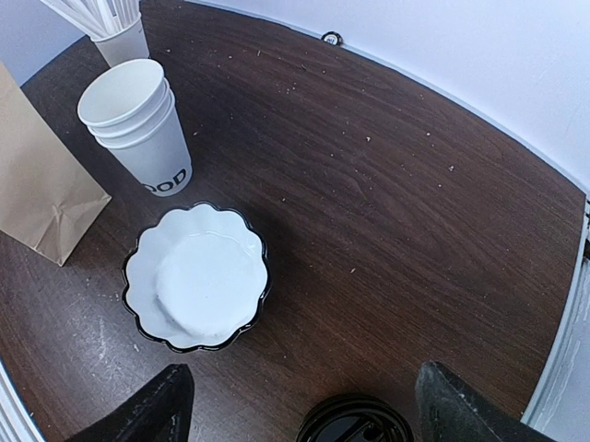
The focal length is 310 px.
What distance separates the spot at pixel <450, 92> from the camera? 44.1 cm.
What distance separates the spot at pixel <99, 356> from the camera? 26.0 cm.
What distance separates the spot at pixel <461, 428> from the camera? 6.4 cm.
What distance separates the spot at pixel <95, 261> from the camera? 30.9 cm.
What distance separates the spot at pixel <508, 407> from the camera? 22.8 cm.
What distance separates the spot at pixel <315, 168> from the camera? 35.9 cm.
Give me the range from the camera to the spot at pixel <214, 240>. 30.7 cm.
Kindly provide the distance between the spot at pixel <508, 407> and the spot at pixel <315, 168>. 34.3 cm.
